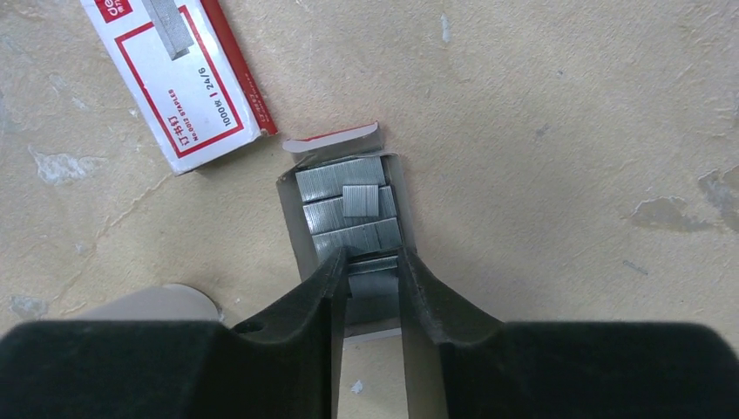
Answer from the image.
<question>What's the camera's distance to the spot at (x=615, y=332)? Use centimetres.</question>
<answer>About 3.4 cm</answer>
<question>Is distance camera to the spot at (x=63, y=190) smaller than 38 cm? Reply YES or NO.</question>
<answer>YES</answer>
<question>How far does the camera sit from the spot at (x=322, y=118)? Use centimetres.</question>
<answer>About 14.5 cm</answer>
